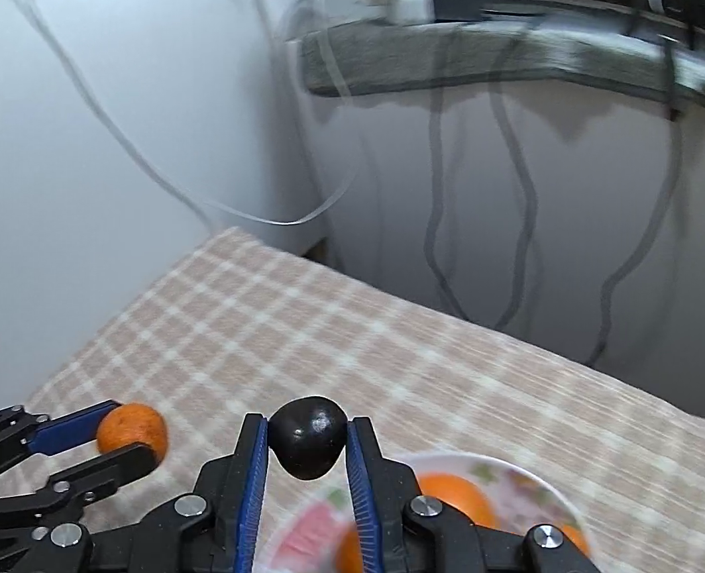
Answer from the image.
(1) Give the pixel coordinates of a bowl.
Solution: (299, 542)
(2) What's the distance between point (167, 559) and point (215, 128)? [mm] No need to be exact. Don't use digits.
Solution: Five hundred six millimetres.
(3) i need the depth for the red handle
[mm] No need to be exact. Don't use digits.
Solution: Not in view.
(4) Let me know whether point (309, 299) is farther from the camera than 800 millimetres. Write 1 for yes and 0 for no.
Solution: 0
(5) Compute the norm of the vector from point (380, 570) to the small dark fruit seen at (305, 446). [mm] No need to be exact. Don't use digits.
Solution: Fifty-seven millimetres.
